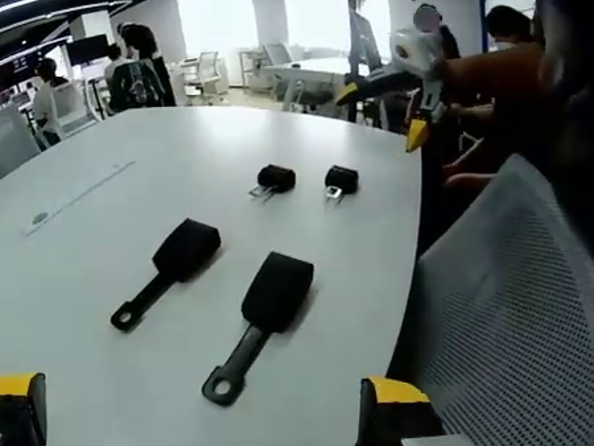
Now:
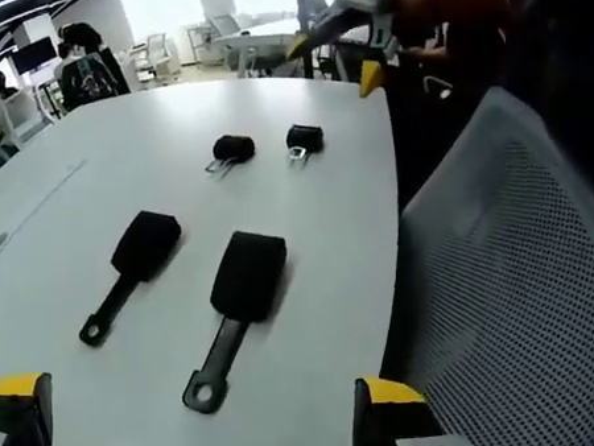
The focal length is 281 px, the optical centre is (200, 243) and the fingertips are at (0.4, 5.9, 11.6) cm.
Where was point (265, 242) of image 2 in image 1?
[297, 265]
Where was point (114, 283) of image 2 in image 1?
[151, 278]
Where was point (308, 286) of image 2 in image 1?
[327, 310]
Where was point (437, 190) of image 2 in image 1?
[453, 243]
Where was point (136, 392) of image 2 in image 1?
[158, 378]
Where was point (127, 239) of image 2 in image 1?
[170, 241]
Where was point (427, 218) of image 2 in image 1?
[440, 267]
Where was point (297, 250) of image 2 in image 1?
[321, 278]
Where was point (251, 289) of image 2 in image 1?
[278, 304]
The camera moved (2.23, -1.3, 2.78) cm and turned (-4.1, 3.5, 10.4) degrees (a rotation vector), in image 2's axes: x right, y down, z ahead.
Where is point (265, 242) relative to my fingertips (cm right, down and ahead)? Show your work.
Match in image 1: (297, 265)
Lens distortion: too large to triangulate
Estimated depth ≈ 22.7 cm
Right of the camera ≈ 5.4 cm
Down from the camera ≈ -0.1 cm
From the fingertips = (right, down, depth) − fingertips = (5.4, -0.1, 22.7) − (0.4, 5.9, 11.6) = (5.0, -6.0, 11.1) cm
If I closed now, would that point be between the fingertips? no
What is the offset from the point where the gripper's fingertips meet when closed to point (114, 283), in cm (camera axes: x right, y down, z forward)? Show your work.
Match in image 1: (151, 278)
Lens distortion: too large to triangulate
Estimated depth ≈ 28.2 cm
Right of the camera ≈ -9.0 cm
Down from the camera ≈ 4.2 cm
From the fingertips = (right, down, depth) − fingertips = (-9.0, 4.2, 28.2) − (0.4, 5.9, 11.6) = (-9.4, -1.7, 16.6) cm
If I closed now, would that point be between the fingertips? no
